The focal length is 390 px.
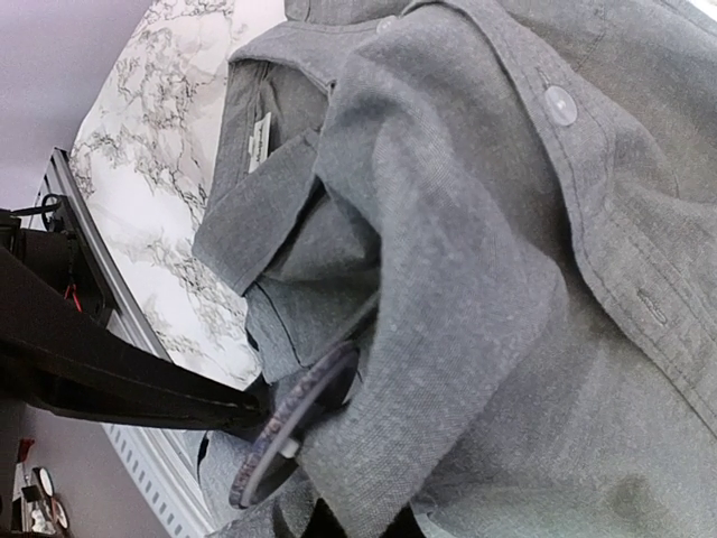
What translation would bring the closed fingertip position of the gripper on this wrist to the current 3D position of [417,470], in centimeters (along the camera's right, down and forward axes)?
(1.1, -1.5, -3.1)

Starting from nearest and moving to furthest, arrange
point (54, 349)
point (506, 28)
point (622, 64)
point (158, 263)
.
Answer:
point (54, 349) → point (506, 28) → point (622, 64) → point (158, 263)

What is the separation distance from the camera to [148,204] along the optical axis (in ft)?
0.893

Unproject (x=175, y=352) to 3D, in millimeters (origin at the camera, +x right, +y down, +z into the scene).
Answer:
(-118, 58, 241)

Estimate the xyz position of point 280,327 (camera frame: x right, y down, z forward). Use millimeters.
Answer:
(-32, 29, 180)

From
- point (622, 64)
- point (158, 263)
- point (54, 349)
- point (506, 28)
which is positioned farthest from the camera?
point (158, 263)

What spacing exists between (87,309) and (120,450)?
13.1 centimetres

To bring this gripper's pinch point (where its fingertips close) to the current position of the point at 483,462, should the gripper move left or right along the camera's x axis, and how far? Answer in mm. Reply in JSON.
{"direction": "right", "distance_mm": 37}

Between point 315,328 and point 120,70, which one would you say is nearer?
point 315,328

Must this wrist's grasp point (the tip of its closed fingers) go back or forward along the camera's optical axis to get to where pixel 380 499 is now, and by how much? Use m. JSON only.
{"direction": "back", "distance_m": 0.032}

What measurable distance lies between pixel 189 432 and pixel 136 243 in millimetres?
151

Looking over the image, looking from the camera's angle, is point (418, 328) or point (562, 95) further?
point (562, 95)

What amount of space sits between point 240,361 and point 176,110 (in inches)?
7.93

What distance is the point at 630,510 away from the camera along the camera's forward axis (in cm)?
8.9

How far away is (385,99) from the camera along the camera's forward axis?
0.077 metres

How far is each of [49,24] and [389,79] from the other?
1.605 ft

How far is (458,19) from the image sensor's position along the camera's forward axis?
0.278ft

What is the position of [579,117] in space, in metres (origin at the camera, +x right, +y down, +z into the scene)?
(0.064, -0.042, 0.089)

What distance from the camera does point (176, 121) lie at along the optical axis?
0.267 meters

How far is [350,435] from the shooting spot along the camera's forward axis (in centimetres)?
6.3

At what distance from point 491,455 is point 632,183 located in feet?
0.323

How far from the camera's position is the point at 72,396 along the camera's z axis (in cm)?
8.5

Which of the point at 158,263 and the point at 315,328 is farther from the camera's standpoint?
the point at 158,263

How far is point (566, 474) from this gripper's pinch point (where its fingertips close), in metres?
0.068

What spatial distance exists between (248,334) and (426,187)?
0.163m

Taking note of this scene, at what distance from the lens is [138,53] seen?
325 mm

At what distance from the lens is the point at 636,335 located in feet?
0.333
